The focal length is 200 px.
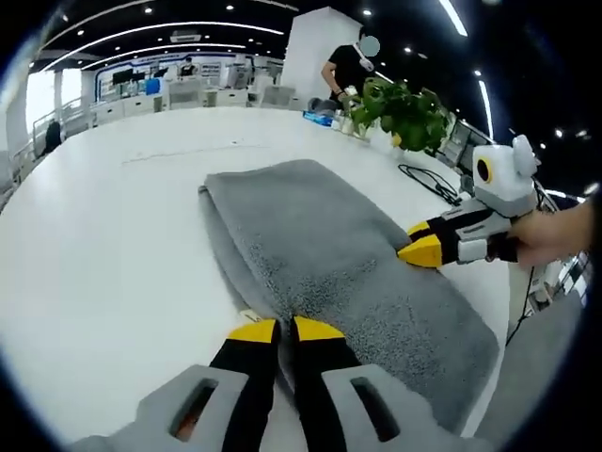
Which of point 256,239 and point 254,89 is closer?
point 256,239

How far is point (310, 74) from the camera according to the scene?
92.85 inches

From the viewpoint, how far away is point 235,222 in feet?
0.528

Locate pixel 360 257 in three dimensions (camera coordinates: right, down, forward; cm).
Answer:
(5.7, 2.5, 16.4)

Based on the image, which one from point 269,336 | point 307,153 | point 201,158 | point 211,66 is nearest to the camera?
point 269,336

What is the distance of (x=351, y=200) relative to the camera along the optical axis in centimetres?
22.3

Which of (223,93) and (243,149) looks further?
(223,93)

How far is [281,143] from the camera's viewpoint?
16.72 inches

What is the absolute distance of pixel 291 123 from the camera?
634 millimetres

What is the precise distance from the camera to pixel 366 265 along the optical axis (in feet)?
0.520

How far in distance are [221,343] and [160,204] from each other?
0.167 metres

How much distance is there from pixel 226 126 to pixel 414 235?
51.4 centimetres

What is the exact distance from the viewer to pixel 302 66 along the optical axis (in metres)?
2.445

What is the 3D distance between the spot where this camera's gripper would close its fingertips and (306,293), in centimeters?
1.4

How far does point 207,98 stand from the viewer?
197.4 cm

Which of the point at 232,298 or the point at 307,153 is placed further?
the point at 307,153

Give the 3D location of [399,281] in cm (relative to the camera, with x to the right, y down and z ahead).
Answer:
(9.2, 4.6, 15.3)

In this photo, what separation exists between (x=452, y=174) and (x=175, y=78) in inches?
138.23

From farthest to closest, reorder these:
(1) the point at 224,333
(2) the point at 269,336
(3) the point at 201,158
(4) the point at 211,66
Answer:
(4) the point at 211,66 → (3) the point at 201,158 → (1) the point at 224,333 → (2) the point at 269,336

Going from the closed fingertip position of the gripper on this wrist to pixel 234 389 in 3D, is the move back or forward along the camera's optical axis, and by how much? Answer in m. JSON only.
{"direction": "back", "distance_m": 0.078}

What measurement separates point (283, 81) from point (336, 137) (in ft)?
10.805

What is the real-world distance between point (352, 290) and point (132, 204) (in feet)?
0.814

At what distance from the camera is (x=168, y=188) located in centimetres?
21.3

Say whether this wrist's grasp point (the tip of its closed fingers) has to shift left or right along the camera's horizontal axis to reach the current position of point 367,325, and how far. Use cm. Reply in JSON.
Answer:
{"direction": "right", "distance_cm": 5.2}

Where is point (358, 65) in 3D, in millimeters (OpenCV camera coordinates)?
(504, -1265, 1093)

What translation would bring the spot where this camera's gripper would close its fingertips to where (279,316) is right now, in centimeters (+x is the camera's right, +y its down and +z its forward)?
(-0.6, 0.4, -0.9)

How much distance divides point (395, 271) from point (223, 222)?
16.1 centimetres
